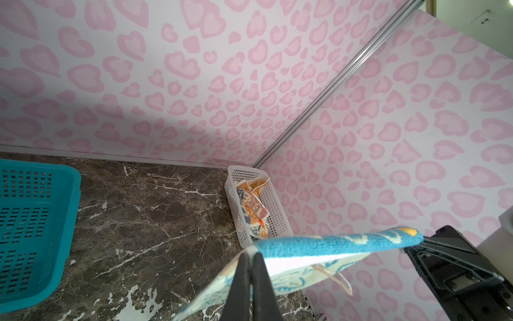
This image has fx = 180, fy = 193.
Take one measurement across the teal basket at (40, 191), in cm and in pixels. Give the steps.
Real size: about 26.2 cm
Opposite edges: (40, 163), (40, 301)
Size in pixels = 301 - 163 = 138 px
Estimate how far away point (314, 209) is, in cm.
85.5
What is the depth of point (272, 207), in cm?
87.9
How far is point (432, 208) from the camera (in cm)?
58.0
